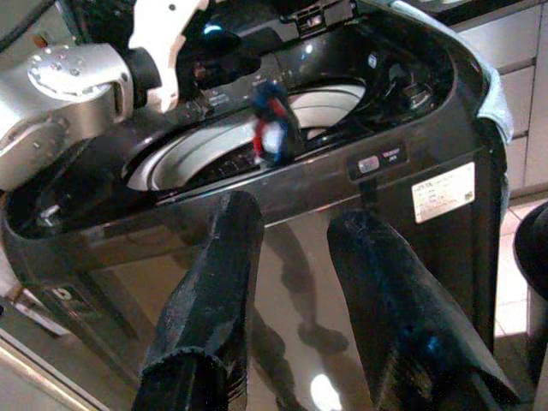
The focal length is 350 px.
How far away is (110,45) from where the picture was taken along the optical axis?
25.9cm

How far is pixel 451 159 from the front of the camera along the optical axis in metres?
0.314

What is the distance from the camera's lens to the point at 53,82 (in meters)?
0.229

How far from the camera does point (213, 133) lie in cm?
75.3

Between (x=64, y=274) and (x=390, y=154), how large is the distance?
0.374 m

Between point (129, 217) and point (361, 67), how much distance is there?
39.7 cm

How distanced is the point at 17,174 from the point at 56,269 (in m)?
0.176

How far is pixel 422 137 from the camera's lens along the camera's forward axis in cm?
30.1

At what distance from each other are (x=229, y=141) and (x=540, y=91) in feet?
2.373

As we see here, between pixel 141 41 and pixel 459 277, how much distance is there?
1.348ft

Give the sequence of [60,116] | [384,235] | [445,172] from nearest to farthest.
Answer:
[384,235], [60,116], [445,172]

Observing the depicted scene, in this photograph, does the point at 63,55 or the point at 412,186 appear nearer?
the point at 63,55

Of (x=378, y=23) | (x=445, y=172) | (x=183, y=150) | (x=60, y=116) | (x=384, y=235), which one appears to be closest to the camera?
(x=384, y=235)

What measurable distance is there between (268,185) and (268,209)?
0.024 meters

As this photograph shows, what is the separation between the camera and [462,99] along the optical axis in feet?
1.003

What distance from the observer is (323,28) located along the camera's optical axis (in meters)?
0.578

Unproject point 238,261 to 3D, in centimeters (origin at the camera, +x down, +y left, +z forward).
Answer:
(1.2, 0.7, 6.9)

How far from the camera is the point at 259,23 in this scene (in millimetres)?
586

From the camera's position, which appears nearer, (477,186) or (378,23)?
(477,186)

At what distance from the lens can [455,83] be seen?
311 millimetres

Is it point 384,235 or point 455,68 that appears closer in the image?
point 384,235

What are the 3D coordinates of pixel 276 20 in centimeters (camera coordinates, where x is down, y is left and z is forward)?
(-30.5, -0.4, 57.8)

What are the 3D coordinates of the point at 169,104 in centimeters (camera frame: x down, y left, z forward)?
(-8.8, 9.4, 31.0)
